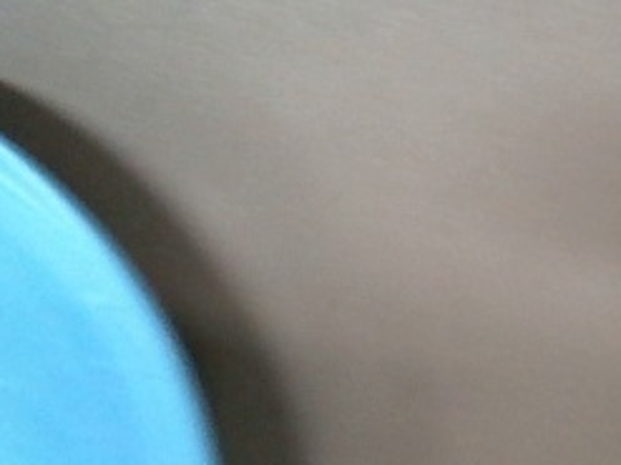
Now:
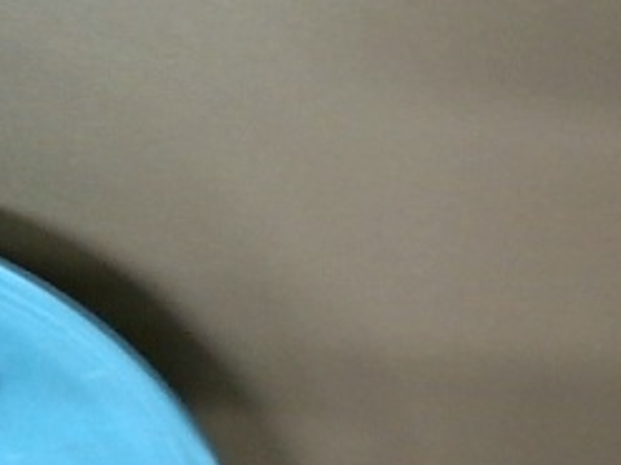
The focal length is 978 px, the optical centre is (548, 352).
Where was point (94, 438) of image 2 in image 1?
[88, 378]
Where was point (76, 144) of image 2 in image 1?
[123, 37]
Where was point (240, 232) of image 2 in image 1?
[283, 163]
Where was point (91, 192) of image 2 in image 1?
[130, 94]
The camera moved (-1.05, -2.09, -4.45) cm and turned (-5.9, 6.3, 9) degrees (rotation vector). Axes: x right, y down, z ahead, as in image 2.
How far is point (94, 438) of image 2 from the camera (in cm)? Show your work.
Match in image 1: (88, 378)
Lens distortion: small
Corrected for the turn = (88, 378) rotated by (5.9, -6.3, -9) degrees = (-48, 361)
Parallax in x = -48 - 94 = -142 px
Pixels from centre = -48 - 548 = -596 px
Depth = (focal length · move right - pixels from centre · move ahead) / parallax = (978 · (-1.05) - (-596) · (-4.45)) / (-142) = (-1026.9 - 2652.2) / (-142) = -3679.1 / (-142) = 25.9 cm
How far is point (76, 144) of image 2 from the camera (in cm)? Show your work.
Match in image 1: (123, 37)
Lens distortion: small
Corrected for the turn = (123, 37) rotated by (5.9, -6.3, -9) degrees = (-89, -14)
Parallax in x = -89 - 76 = -165 px
Pixels from centre = -89 - 548 = -637 px
Depth = (focal length · move right - pixels from centre · move ahead) / parallax = (978 · (-1.05) - (-637) · (-4.45)) / (-165) = (-1026.9 - 2834.65) / (-165) = -3861.55 / (-165) = 23.4 cm
